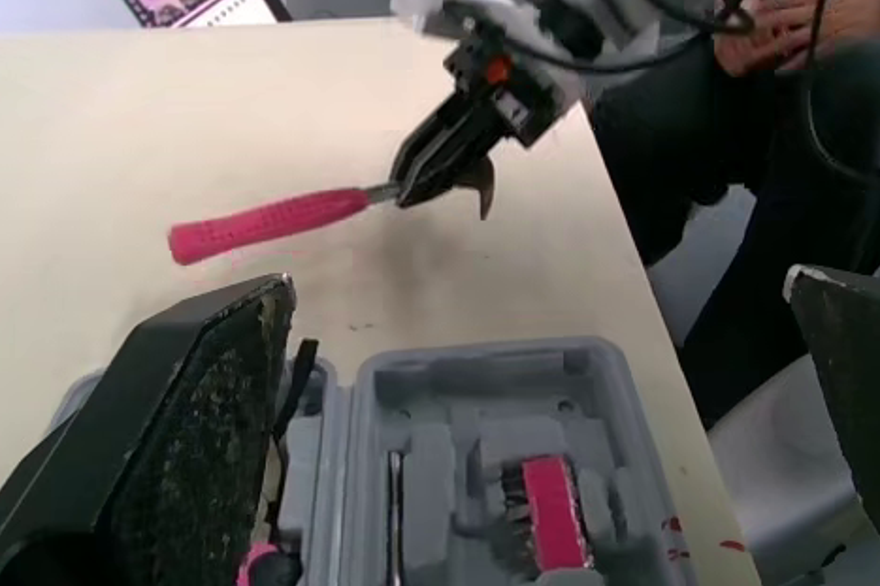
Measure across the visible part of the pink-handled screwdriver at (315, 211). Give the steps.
True size ≈ 12.2 cm
Opposite edges: (169, 248), (398, 191)
Size in the image = sqrt((398 - 169)^2 + (248 - 191)^2) = 236 px
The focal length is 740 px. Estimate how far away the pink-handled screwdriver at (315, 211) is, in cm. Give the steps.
Distance = focal length * true size / size in the image = 740 * 12.2 / 236 = 38.3 cm
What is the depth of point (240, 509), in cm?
8.0
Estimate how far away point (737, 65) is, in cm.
78.4
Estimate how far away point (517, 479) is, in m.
0.278
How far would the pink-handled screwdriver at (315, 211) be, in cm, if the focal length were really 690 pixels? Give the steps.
Distance = focal length * true size / size in the image = 690 * 12.2 / 236 = 35.7 cm
